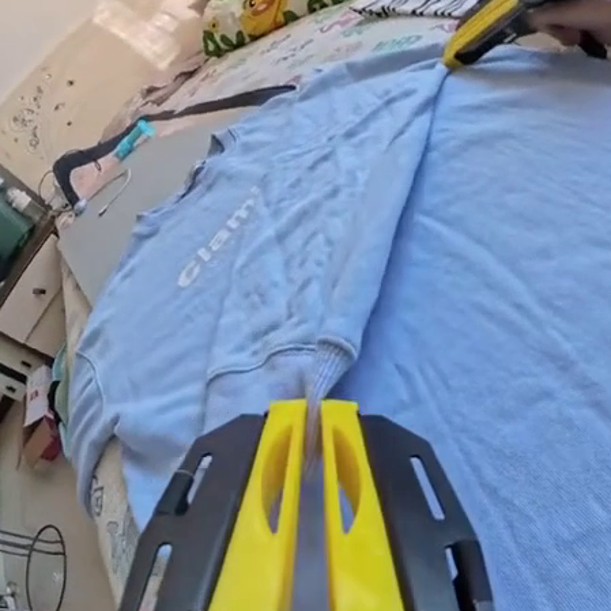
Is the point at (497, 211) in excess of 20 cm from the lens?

yes

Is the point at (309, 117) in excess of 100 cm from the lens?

no

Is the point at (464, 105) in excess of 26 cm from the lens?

yes

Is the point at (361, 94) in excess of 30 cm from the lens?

yes

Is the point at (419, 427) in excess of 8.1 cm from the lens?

yes

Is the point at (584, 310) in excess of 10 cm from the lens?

yes

